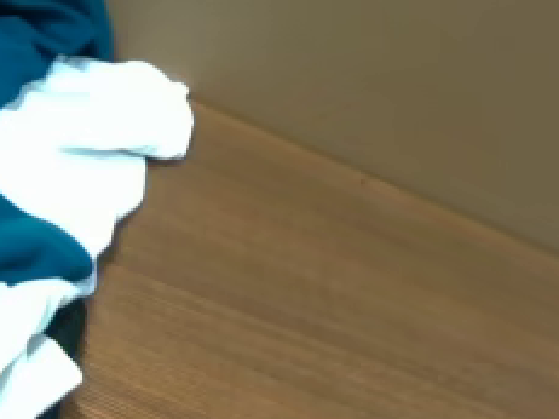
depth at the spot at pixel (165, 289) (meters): 0.409
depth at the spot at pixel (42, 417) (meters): 0.298
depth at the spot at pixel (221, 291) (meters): 0.427
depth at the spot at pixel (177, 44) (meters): 0.597
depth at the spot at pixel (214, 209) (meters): 0.494
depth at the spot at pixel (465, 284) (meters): 0.553
